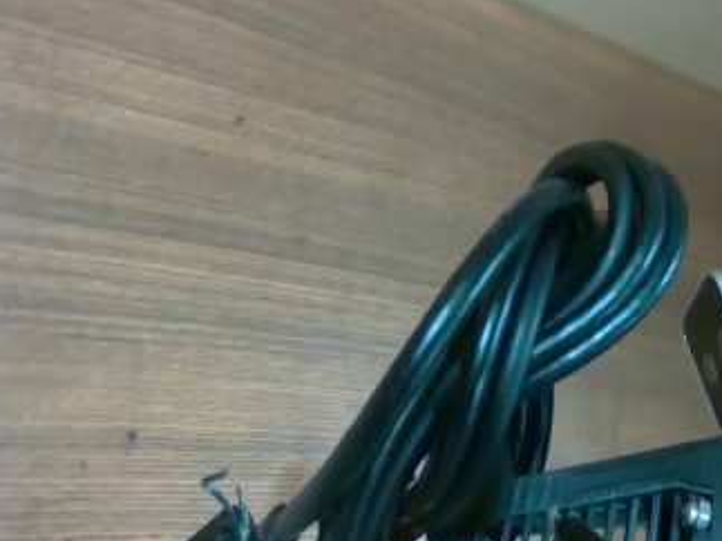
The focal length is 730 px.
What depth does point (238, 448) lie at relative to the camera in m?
0.35

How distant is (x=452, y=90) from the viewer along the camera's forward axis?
486mm

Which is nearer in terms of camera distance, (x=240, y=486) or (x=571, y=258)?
(x=571, y=258)

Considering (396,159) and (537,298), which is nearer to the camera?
(537,298)

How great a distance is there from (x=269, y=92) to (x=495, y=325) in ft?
0.99

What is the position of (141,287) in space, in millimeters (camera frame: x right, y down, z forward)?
(-103, 8, 351)

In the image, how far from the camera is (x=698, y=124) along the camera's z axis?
619 mm

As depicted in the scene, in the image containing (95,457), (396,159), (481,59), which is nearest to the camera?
(95,457)

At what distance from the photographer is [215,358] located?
1.172 ft

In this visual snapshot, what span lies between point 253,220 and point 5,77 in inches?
5.17

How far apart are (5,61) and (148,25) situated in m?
0.07

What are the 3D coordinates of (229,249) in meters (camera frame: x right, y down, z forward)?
(-0.067, -0.011, 0.377)

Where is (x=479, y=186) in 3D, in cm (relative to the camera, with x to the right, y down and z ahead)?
(7.8, -5.5, 47.3)

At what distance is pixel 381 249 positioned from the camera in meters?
0.42

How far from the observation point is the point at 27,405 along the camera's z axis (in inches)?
12.34

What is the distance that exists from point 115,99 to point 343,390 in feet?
0.61

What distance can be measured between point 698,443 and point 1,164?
0.31 m

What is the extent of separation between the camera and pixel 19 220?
1.094 ft

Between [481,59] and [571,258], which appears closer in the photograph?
[571,258]

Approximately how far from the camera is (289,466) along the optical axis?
35.9 centimetres

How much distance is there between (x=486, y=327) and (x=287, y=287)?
0.25 metres

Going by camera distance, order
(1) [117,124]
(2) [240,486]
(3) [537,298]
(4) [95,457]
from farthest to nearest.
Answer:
(1) [117,124] → (2) [240,486] → (4) [95,457] → (3) [537,298]

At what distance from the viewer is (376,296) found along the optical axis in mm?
412
